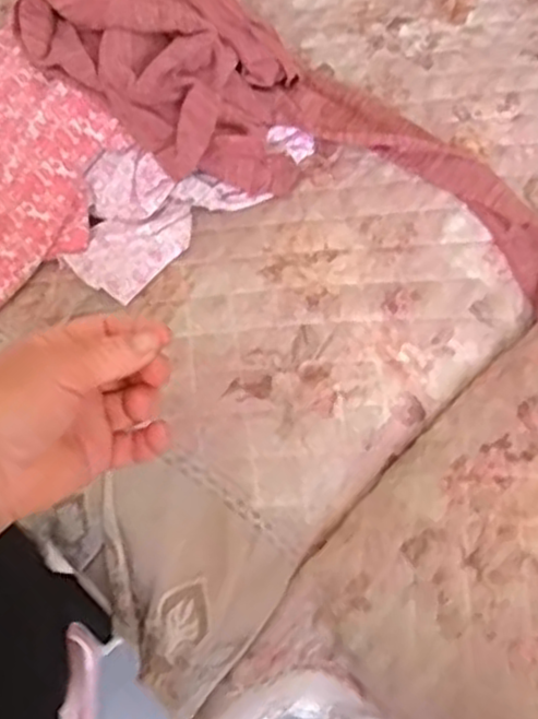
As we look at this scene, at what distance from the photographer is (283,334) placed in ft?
1.96

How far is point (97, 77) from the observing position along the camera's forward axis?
2.015ft

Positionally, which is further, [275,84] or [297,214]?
[275,84]

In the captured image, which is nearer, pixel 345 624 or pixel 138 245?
pixel 345 624

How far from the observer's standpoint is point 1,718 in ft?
2.21

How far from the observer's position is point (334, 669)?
606 millimetres

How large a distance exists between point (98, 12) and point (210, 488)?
38.3 centimetres

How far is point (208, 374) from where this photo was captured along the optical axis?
57.9 cm

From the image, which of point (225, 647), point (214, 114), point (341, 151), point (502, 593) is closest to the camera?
point (502, 593)

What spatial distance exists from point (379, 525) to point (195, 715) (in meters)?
0.22

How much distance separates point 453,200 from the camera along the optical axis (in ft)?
2.22

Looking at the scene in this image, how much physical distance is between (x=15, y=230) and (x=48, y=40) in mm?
153

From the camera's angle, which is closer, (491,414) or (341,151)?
(491,414)

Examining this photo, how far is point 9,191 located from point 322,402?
29.6 centimetres

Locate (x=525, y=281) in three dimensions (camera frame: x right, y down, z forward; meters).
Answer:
(0.205, -0.063, 0.648)

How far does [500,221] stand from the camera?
66.3 centimetres

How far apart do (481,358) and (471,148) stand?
205 millimetres

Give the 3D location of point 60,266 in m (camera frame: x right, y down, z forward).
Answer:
(-0.164, -0.074, 0.626)

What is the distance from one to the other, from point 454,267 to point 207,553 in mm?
298

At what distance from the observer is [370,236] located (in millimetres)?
651

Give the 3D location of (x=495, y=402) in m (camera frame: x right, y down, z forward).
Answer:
(0.165, 0.031, 0.589)

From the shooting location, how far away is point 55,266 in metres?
0.63

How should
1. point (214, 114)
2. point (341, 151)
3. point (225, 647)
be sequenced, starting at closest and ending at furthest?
point (225, 647) < point (214, 114) < point (341, 151)
